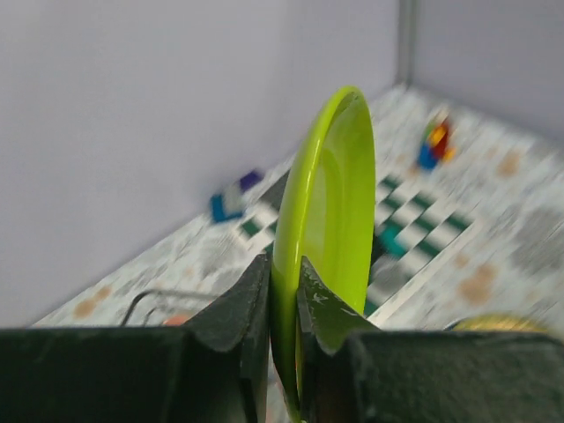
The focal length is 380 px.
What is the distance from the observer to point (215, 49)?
623 mm

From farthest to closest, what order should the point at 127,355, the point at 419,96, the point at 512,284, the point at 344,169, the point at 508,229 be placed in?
the point at 419,96 → the point at 508,229 → the point at 512,284 → the point at 344,169 → the point at 127,355

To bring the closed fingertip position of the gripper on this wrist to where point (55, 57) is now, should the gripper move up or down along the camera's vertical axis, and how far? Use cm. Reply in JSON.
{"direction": "up", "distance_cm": 22.1}

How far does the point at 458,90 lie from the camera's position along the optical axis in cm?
85.3

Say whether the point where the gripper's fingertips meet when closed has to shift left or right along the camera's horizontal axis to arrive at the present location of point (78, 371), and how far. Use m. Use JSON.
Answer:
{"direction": "left", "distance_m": 0.017}

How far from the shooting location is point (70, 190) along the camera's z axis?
0.597m

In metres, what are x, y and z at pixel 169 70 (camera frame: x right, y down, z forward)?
(-0.176, -0.220, 0.595)

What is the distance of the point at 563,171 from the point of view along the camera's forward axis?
67.4cm

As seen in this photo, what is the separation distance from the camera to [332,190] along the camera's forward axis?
0.718 ft

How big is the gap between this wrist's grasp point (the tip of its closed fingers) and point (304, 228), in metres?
0.034

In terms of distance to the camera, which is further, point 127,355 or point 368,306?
point 368,306

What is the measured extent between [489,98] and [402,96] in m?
0.198

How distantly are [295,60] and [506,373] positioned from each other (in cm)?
76.8

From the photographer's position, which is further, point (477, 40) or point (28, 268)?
point (477, 40)

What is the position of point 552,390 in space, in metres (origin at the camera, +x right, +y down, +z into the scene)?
(0.022, 0.015, 0.030)

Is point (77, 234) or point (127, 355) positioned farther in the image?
point (77, 234)

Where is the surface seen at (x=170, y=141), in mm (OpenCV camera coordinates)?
(-193, -121, 661)

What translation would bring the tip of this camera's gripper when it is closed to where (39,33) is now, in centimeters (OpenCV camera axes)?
(-30.2, -24.1, 32.3)

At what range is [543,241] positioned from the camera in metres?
0.590

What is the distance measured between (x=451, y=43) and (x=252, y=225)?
57.5 cm

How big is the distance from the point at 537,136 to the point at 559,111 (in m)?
0.060

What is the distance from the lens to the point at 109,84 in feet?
1.815

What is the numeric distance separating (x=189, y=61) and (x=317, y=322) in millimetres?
609

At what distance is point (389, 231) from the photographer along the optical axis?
2.158ft

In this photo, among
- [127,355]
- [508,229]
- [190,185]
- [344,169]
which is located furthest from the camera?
[190,185]

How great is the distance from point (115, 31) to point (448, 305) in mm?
613

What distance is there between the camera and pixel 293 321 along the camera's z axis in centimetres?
10.8
